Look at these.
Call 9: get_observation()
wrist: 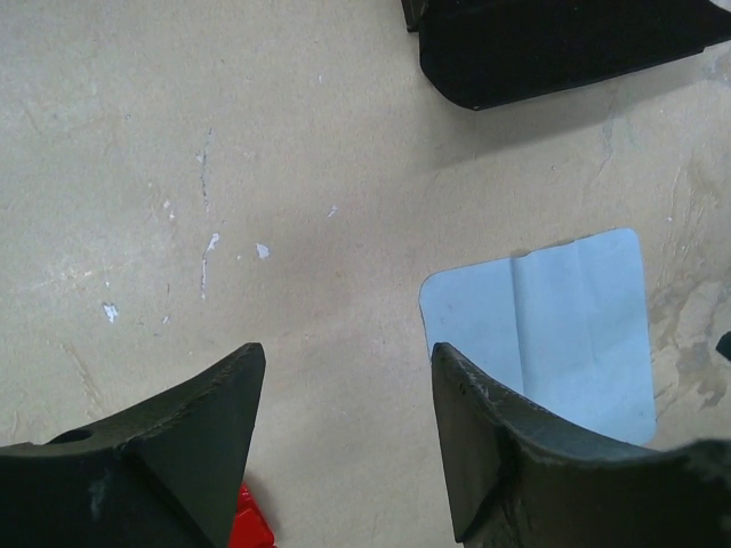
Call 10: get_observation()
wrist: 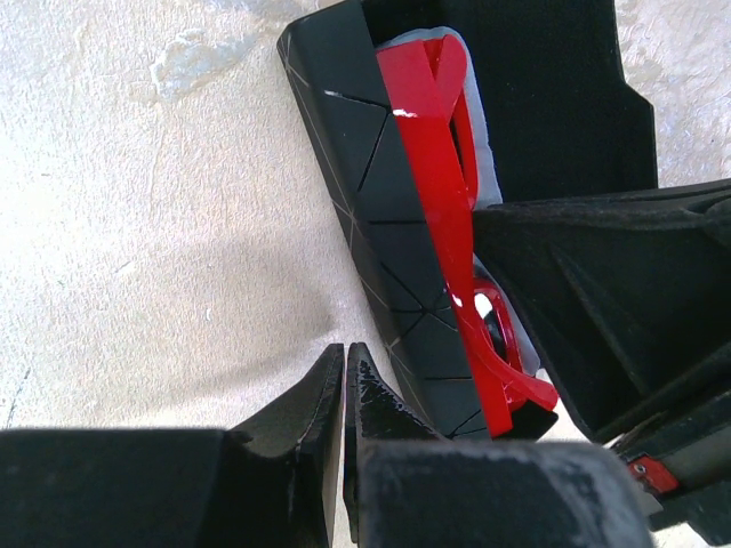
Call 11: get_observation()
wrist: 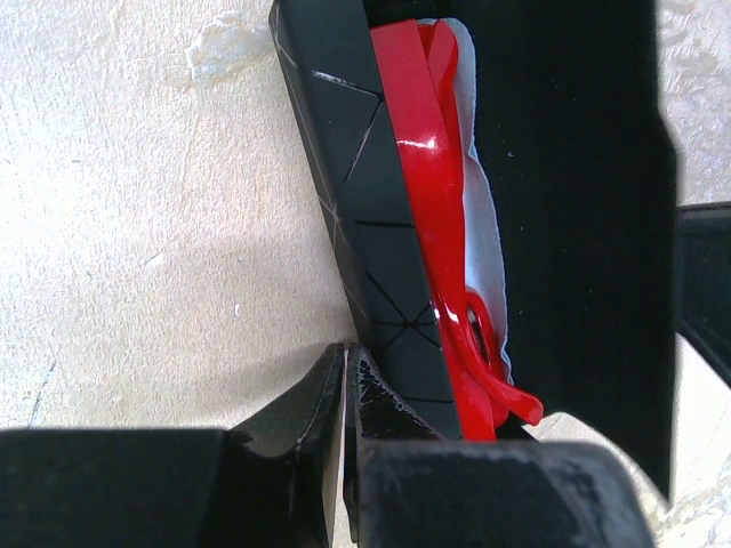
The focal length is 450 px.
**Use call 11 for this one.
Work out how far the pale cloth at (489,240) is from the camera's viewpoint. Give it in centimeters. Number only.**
15.9

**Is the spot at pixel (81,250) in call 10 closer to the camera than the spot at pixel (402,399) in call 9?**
Yes.

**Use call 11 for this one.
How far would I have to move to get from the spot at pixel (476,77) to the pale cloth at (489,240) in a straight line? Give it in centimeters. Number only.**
5.5

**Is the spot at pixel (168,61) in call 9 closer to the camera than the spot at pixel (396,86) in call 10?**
No.

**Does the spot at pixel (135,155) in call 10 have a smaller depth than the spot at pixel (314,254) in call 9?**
Yes.

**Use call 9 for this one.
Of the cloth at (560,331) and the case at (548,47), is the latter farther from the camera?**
No.

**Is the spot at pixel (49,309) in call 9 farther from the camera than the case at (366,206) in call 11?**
Yes.

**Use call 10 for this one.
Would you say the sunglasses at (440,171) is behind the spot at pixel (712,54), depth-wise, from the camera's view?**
No.

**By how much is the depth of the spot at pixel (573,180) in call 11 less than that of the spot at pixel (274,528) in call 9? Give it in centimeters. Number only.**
6.5

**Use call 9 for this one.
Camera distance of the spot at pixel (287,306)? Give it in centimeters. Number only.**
21.1

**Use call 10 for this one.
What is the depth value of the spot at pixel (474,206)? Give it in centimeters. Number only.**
14.6

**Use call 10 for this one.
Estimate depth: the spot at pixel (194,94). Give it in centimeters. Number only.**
12.9

